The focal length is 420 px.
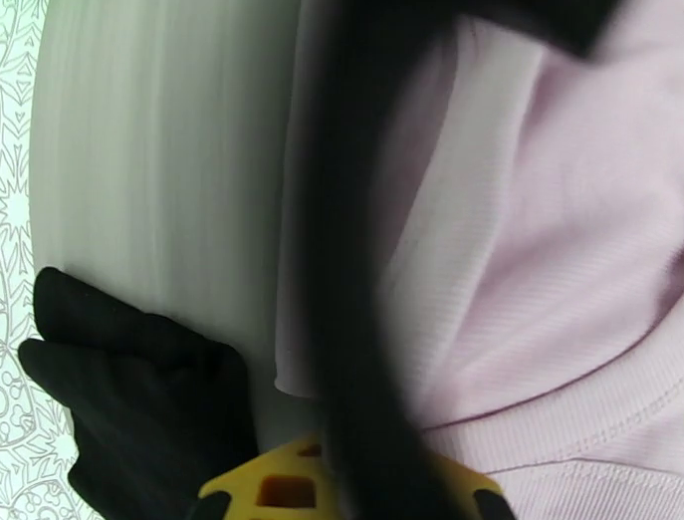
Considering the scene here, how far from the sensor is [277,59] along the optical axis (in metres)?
0.158

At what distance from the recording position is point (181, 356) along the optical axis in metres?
0.178

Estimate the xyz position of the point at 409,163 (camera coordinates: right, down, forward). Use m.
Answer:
(0.024, -0.033, 0.141)

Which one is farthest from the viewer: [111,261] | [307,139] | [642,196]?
[111,261]

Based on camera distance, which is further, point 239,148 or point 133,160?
point 133,160

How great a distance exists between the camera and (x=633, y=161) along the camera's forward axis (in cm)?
10.8

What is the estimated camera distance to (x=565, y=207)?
11.9cm

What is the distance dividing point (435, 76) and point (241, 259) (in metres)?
0.109

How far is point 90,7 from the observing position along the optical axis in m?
0.205

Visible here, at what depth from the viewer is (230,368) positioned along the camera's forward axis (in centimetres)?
17.7

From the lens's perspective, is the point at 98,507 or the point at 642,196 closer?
the point at 642,196

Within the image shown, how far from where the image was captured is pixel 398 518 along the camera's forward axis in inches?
2.22

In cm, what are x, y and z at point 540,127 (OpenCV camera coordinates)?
(6.4, -4.2, 11.8)

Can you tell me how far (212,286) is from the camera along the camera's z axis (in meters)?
0.188

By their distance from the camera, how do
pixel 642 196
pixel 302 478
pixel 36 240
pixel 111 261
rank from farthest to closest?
pixel 36 240 → pixel 111 261 → pixel 642 196 → pixel 302 478

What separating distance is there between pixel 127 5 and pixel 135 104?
7.1cm

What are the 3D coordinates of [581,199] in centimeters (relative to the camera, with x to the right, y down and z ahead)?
(7.7, -1.9, 11.6)

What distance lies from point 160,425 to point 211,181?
12.3 cm

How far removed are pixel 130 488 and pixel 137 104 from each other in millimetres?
235

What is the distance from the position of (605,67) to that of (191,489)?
26.3cm

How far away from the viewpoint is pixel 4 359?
0.275 metres

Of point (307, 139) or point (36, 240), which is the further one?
point (36, 240)

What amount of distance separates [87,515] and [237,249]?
424 mm
